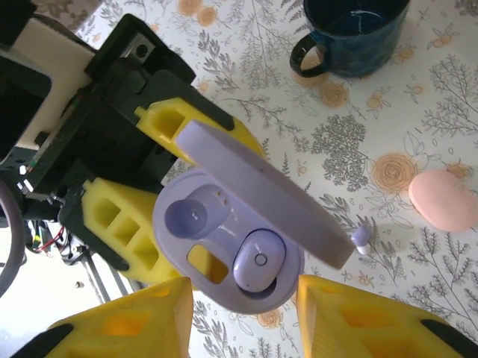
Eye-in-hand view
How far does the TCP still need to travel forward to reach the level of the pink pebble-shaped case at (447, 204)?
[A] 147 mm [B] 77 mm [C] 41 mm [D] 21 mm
A
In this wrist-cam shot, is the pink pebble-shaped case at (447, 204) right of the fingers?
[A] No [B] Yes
B
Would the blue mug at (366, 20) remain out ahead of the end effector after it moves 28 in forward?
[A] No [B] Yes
A
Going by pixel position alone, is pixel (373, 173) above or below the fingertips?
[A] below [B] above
B
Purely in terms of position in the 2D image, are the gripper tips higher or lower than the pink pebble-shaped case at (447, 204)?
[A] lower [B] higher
A
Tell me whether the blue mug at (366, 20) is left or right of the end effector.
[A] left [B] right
B
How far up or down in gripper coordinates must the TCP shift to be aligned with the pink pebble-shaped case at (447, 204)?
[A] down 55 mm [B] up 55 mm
A
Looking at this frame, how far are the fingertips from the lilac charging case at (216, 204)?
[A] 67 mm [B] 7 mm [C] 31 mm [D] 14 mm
C
